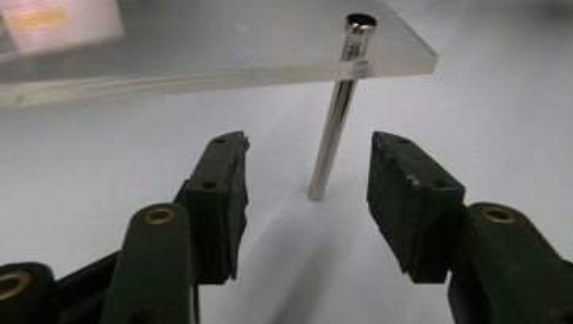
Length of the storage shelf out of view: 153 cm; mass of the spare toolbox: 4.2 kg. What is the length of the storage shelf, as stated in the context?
The storage shelf is 153 cm long.

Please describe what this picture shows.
The picture shows two black gripper fingers on either side of a shiny metal pin that passes through a clear plate above a pale surface.

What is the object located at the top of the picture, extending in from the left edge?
It is a clear, transparent plate.

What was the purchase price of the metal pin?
The photo cannot show that.

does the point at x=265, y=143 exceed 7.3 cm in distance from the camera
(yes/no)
Yes.

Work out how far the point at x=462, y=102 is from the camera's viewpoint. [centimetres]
It's roughly 17.6 cm from the lens.

